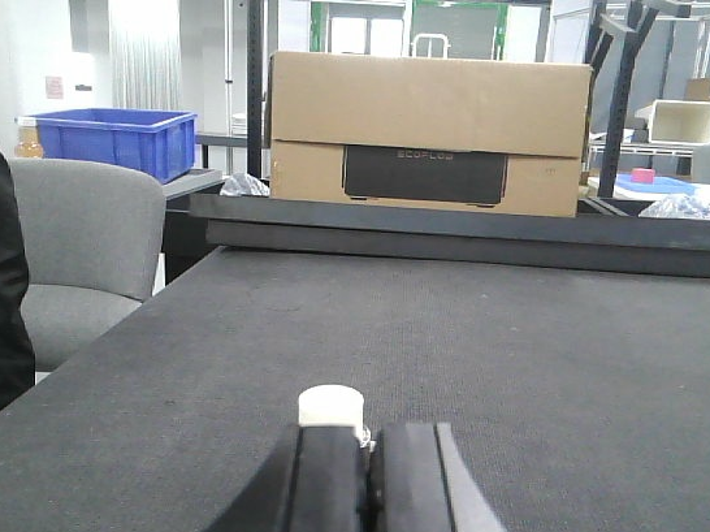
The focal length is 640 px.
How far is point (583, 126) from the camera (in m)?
0.942
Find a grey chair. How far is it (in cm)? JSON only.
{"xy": [86, 254], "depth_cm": 114.4}
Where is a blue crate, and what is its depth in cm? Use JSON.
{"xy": [117, 137], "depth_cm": 140.4}
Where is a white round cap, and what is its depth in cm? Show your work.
Location: (333, 405)
Edge pixels: (297, 398), (364, 418)
Span in pixels = sqrt((364 - 297)^2 + (418 - 398)^2) = 70 px
Physical span ≈ 3.5 cm
Distance from the camera = focal length * physical span / span in pixels = 640 * 3.5 / 70 = 32.0 cm
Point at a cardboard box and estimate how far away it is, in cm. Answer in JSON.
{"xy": [429, 130], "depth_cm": 90.5}
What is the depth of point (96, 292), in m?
1.157
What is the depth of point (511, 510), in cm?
38.0
